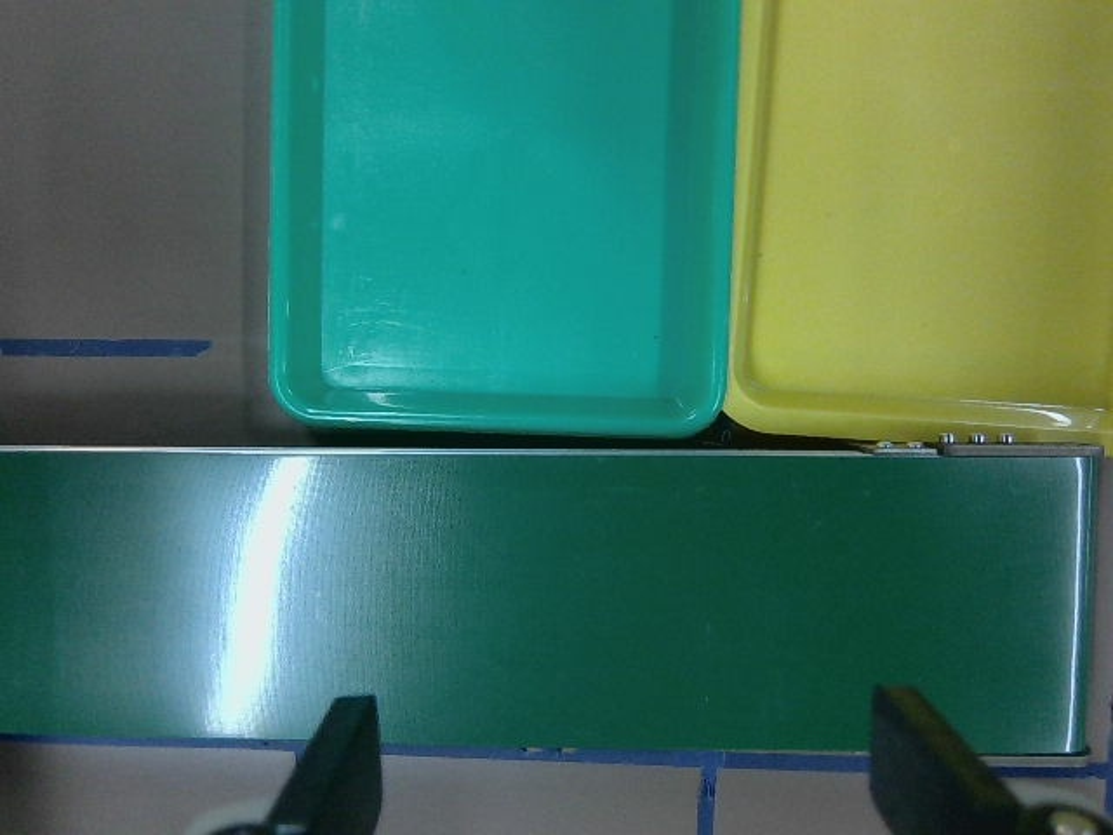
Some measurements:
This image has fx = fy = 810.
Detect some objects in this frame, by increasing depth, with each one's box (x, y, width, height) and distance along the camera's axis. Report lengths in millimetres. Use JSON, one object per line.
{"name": "yellow plastic tray", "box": [725, 0, 388, 447], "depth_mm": 453}
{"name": "teal plastic tray", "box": [271, 0, 468, 437], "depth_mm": 459}

